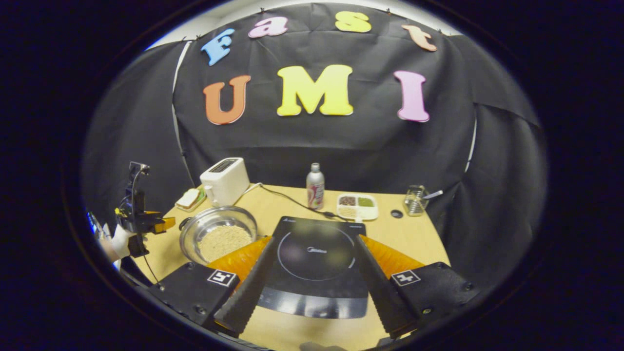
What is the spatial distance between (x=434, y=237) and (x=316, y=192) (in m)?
0.482

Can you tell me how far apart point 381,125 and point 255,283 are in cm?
76.6

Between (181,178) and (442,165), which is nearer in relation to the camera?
(442,165)

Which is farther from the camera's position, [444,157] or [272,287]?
[444,157]

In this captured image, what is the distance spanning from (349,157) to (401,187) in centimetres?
35.1

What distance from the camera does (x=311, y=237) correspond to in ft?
1.370

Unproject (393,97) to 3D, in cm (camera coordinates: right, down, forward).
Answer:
(37.6, -43.2, 57.4)

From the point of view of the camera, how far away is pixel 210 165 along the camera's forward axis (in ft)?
2.925

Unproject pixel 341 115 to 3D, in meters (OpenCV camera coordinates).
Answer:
(0.134, -0.334, 0.672)

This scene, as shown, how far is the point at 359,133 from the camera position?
69.3 centimetres

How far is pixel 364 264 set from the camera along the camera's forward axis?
0.342ft

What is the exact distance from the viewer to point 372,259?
0.097m

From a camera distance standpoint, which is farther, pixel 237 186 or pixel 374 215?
pixel 237 186

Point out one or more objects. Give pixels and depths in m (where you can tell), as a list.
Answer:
- divided tray (358, 205): 0.598 m
- bottle (315, 186): 0.552 m
- cooktop (316, 258): 0.347 m
- pot (215, 219): 0.452 m
- wire holder (415, 199)

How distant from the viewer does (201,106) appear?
70.5 cm

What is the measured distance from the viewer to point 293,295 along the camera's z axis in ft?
0.798

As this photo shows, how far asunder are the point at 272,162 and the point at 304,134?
0.252 metres

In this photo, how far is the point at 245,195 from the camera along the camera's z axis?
2.304 ft
